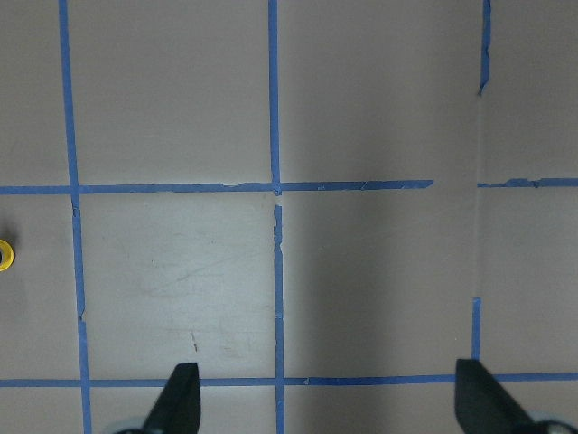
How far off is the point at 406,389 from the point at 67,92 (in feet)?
1.755

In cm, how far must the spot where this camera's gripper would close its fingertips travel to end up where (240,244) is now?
34.6

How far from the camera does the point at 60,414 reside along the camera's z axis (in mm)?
515

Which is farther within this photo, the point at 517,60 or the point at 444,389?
the point at 444,389

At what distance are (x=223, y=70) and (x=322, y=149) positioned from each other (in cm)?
14.5

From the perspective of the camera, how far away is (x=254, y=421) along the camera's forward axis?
51.7cm

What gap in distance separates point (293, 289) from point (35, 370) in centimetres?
33.0

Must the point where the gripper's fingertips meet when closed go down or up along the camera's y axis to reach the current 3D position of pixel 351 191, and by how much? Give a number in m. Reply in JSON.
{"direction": "up", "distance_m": 0.090}

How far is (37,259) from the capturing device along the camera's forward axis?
49.8 centimetres

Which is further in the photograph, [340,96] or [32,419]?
[32,419]

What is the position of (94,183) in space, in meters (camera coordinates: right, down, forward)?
(-0.231, -0.041, 0.490)

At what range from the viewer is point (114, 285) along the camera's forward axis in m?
0.501

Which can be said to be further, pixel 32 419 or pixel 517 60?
pixel 32 419

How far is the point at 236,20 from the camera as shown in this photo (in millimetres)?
474

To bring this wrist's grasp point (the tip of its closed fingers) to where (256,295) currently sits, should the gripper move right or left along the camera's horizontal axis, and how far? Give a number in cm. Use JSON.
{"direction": "left", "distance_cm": 5.4}

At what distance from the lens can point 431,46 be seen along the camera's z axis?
0.478 m

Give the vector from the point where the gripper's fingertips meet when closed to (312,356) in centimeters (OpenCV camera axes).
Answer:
(1.3, 11.0, 35.0)

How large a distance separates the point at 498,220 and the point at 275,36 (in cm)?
33.7

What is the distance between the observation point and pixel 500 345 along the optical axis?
20.09 inches

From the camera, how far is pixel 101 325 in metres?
0.506

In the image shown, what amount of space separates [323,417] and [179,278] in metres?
0.246

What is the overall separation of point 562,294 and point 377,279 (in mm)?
224

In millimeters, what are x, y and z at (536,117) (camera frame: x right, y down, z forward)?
(284, -118, 485)

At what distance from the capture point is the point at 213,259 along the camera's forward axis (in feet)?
1.636

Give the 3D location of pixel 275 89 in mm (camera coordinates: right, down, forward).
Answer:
(-19, -148, 481)
